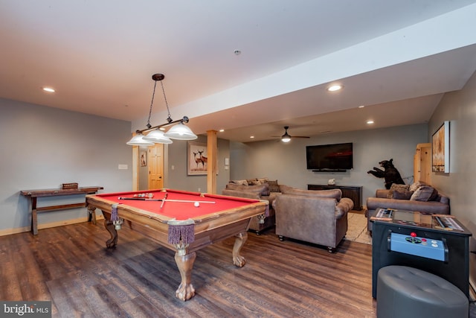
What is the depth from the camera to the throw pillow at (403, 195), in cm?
350.8
